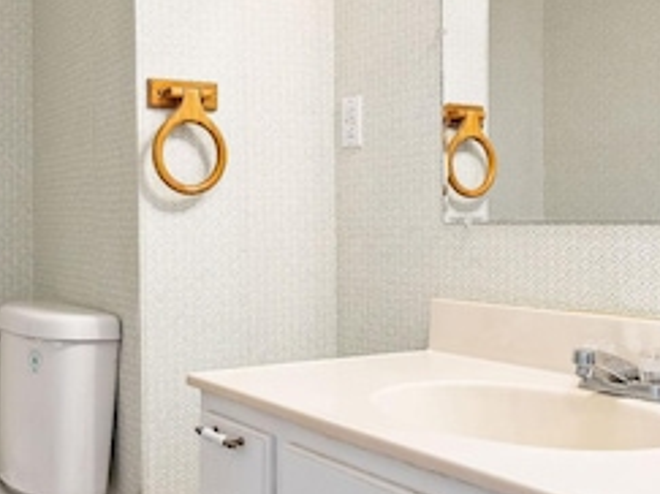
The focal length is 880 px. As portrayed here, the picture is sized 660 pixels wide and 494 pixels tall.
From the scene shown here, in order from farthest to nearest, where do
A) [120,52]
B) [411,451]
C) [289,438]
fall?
[120,52] → [289,438] → [411,451]

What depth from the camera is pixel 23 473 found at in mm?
1884

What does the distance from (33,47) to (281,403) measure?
1556 mm

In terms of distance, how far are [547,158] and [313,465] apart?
716mm

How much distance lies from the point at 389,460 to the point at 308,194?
1.00m

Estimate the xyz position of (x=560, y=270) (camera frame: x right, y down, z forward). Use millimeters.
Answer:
(389, 38, 1580)

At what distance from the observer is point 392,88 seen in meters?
1.88

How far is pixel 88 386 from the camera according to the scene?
1.85 m

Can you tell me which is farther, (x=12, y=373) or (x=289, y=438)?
(x=12, y=373)

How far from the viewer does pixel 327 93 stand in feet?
6.66

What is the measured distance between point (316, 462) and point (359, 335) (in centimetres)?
80

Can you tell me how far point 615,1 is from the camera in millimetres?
1485

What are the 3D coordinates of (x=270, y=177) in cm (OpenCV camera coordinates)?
(-14, -15, 195)

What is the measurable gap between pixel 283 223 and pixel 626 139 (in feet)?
2.51

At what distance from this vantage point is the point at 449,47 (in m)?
1.76

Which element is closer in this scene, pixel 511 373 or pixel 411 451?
pixel 411 451

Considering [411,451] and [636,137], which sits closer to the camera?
[411,451]

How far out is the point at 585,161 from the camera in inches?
60.7

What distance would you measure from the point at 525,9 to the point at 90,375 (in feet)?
3.71

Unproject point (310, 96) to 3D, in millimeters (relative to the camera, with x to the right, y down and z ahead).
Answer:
(-49, -344, 2005)

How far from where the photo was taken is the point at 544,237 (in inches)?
63.3

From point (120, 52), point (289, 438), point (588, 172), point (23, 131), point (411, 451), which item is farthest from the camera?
point (23, 131)

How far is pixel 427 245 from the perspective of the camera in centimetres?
181
